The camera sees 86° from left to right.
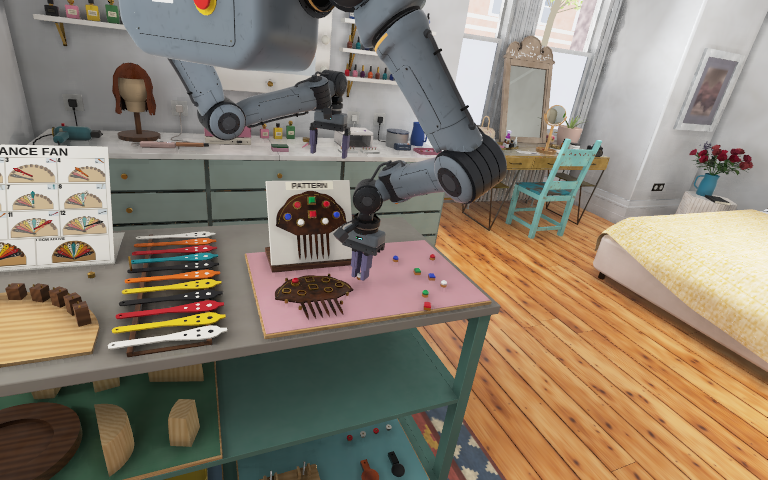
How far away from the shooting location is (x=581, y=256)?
11.571 ft

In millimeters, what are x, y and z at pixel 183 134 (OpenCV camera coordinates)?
(-1162, -611, 2398)

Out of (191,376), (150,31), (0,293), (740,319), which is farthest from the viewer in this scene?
(740,319)

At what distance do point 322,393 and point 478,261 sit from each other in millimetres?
2238

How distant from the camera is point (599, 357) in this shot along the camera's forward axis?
2.281 m

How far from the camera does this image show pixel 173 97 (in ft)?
7.664

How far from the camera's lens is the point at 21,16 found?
1958mm

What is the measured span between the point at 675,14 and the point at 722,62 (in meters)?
0.684

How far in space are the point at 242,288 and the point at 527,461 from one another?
4.359 feet

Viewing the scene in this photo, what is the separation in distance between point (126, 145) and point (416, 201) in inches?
64.44

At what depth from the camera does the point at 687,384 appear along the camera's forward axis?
84.99 inches

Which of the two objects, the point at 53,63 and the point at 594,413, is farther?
the point at 53,63

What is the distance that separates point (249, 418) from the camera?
107.3 centimetres

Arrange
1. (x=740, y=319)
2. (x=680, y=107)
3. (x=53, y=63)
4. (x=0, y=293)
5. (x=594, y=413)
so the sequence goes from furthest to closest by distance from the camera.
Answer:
1. (x=680, y=107)
2. (x=740, y=319)
3. (x=53, y=63)
4. (x=594, y=413)
5. (x=0, y=293)

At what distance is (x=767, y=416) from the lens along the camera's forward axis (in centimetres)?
201.0

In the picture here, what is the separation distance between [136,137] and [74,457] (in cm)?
168.7

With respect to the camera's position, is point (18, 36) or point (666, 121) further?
point (666, 121)

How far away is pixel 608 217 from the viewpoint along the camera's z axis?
4498mm

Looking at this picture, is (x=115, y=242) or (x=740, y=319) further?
(x=740, y=319)

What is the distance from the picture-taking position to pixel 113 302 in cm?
91.6

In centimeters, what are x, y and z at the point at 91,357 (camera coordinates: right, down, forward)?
(-53.8, 21.6, 76.2)

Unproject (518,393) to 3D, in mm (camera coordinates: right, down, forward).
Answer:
(636, 726, 1957)

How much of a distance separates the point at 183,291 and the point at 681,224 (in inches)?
131.66
